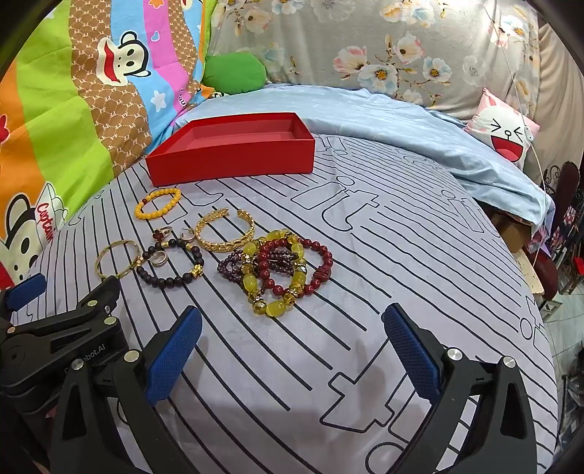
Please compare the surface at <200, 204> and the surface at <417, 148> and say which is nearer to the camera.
the surface at <200, 204>

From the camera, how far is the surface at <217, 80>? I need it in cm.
80.8cm

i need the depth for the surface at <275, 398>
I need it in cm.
10.8cm

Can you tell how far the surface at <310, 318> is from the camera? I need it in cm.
15.0cm

